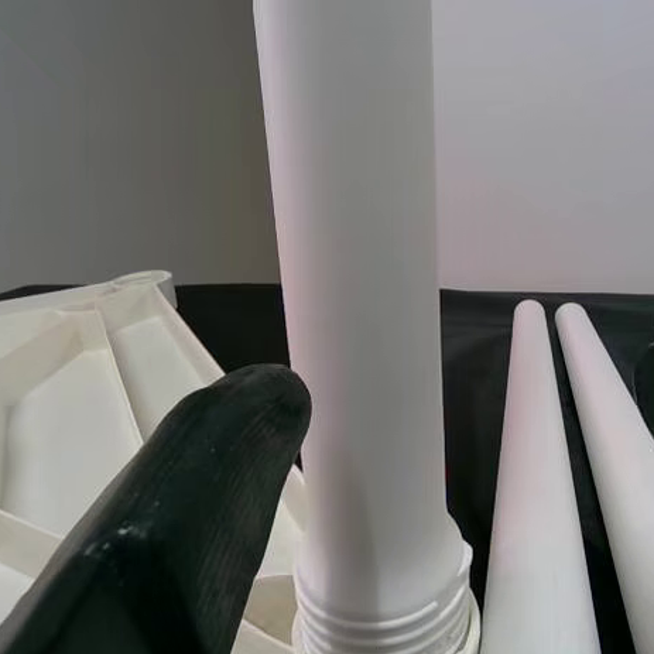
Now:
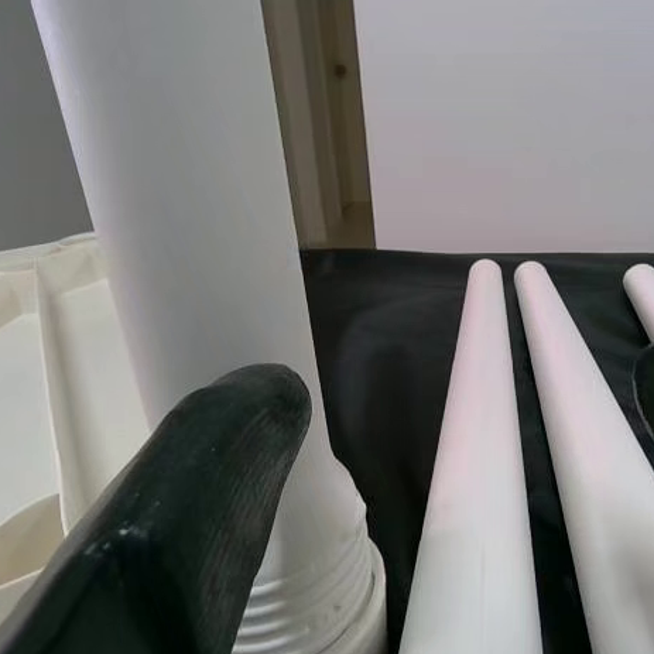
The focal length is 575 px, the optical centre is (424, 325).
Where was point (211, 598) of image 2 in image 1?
on the gripper
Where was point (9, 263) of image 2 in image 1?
[73, 302]
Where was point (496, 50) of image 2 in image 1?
[532, 98]
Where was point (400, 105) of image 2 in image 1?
[437, 149]
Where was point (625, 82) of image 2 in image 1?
out of view
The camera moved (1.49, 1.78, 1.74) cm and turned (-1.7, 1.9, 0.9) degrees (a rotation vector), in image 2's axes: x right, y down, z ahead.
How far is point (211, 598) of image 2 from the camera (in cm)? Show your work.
Match in image 1: it moves with the camera, so can't triangulate
Depth by eye ≈ 6.4 cm
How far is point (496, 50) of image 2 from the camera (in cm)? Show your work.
Match in image 1: (532, 98)
Lens distortion: small
Corrected for the turn = (532, 98) rotated by (1.7, -1.9, -0.9) degrees = (510, 78)
Parallax in y = 78 − 50 = 28 px
Pixels from centre = 78 − 325 = -247 px
Depth = (focal length × move down − pixels from centre × move ahead) / parallax = (575 × 1.78 − (-247) × 1.74) / 28 = (1023.5 − (-429.78)) / 28 = 1453.28 / 28 = 51.9 cm
